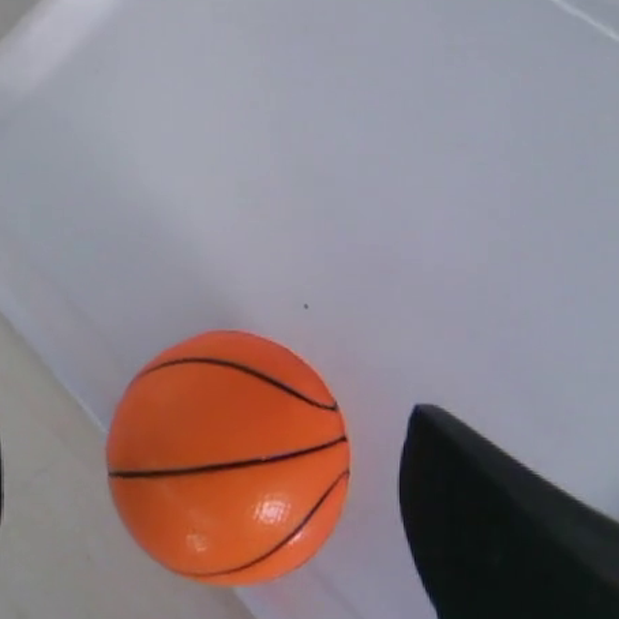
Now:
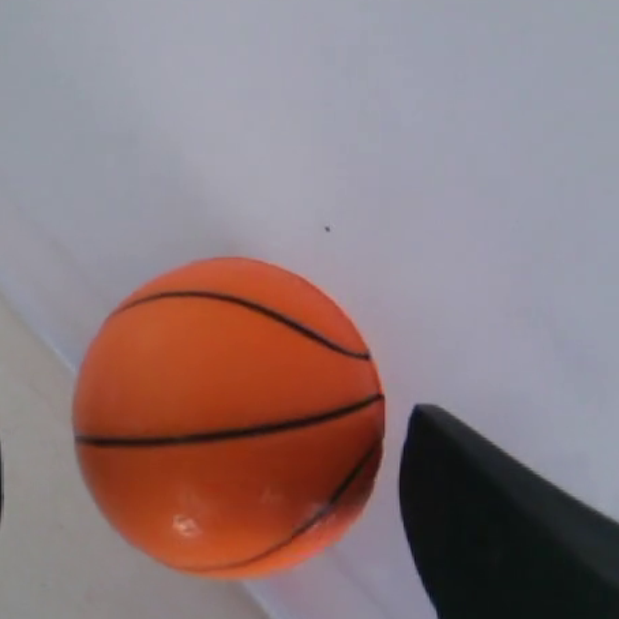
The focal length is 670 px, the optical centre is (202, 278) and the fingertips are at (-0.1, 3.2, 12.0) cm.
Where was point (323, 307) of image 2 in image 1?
[300, 369]
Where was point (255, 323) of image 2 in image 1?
[247, 382]
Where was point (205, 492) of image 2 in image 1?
[210, 512]
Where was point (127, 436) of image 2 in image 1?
[149, 470]
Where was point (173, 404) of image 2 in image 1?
[185, 441]
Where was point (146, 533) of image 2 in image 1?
[162, 547]
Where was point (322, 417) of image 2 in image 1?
[300, 454]
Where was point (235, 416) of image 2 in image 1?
[231, 448]
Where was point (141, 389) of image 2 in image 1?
[160, 430]
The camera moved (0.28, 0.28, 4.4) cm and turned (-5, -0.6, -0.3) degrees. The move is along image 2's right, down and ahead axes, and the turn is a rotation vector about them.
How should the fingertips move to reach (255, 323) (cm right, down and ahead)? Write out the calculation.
In image 1: (247, 382)
Lens distortion: small
Without the rotation = (247, 382) rotated by (5, 0.6, 0.3) degrees = (253, 323)
Parallax in x = 253 - 255 = -2 px, too small to triangulate
Depth ≈ 11.9 cm
Right of the camera = (x - centre x) · depth / focal length = (255 - 202) · 11.9 / 670 = 0.9 cm
Down from the camera = (y - centre y) · depth / focal length = (323 - 278) · 11.9 / 670 = 0.8 cm
From the fingertips = (right, down, depth) - fingertips = (0.9, 0.8, 11.9) - (-0.1, 3.2, 12.0) = (1.0, -2.4, -0.1) cm
Between the fingers? no
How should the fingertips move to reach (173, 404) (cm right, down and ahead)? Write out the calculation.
In image 1: (185, 441)
Lens distortion: small
Without the rotation = (185, 441) rotated by (5, 0.6, 0.3) degrees = (192, 380)
Parallax in y = 380 - 404 = -24 px
Pixels from centre = 380 - 278 = 102 px
Depth = (focal length · move down - pixels from centre · move ahead) / parallax = (670 · 0.28 - 102 · 4.4) / (-24) = (187.6 - 448.8) / (-24) = -261.2 / (-24) = 10.9 cm
Right of the camera = (x - centre x) · depth / focal length = (173 - 202) · 10.9 / 670 = -0.5 cm
Down from the camera = (y - centre y) · depth / focal length = (404 - 278) · 10.9 / 670 = 2.0 cm
From the fingertips = (right, down, depth) - fingertips = (-0.5, 2.0, 10.9) - (-0.1, 3.2, 12.0) = (-0.4, -1.2, -1.1) cm
Between the fingers? maybe
